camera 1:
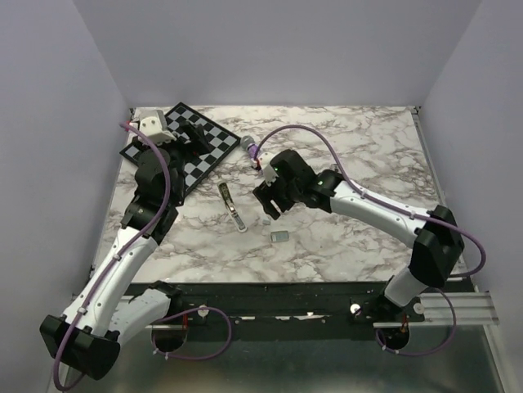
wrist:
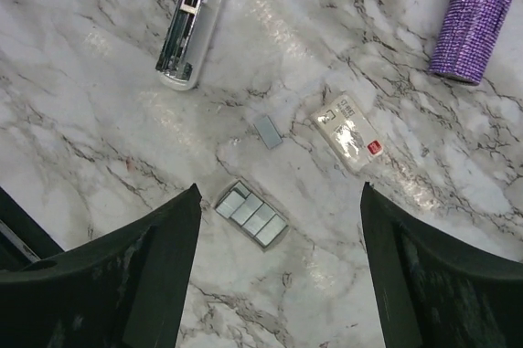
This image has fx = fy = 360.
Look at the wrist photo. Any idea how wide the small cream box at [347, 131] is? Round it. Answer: 3 cm
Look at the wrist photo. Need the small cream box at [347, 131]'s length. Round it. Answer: 5 cm
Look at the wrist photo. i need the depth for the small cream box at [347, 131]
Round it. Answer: 26 cm
